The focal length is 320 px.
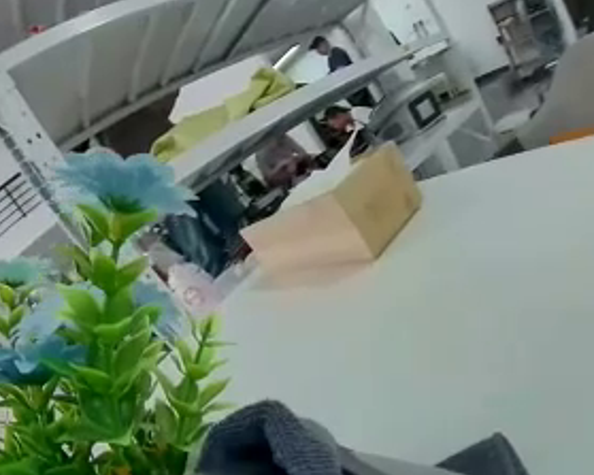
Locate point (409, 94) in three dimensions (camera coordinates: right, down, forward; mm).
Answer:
(537, -713, 1504)

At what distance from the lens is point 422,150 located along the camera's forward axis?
126.5 centimetres

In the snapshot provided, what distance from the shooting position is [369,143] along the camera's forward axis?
50.50 inches

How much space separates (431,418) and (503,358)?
4.6cm

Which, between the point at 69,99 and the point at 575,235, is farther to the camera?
the point at 69,99

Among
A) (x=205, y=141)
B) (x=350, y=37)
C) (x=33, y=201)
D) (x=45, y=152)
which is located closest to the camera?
(x=45, y=152)

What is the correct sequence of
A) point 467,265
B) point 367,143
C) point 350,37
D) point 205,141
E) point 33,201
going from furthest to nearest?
point 33,201, point 350,37, point 367,143, point 205,141, point 467,265

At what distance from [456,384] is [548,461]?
5.9 centimetres

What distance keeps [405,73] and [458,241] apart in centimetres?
218.9

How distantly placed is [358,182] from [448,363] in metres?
0.204

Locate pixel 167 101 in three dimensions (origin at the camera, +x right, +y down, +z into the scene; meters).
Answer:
(-0.618, -0.663, 1.489)

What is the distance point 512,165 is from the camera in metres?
0.314

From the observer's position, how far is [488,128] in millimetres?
1741

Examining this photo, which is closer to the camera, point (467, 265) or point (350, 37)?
point (467, 265)

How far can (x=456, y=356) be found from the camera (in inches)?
5.91

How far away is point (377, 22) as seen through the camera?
75.95 inches

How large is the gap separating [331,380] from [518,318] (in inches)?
4.81

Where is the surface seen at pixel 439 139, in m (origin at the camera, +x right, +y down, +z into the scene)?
(0.608, -0.441, 1.328)

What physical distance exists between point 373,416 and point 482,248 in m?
0.152

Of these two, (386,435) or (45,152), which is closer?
(386,435)

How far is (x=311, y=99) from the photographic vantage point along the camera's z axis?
942 millimetres

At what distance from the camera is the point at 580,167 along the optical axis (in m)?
0.232

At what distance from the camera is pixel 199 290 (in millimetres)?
840
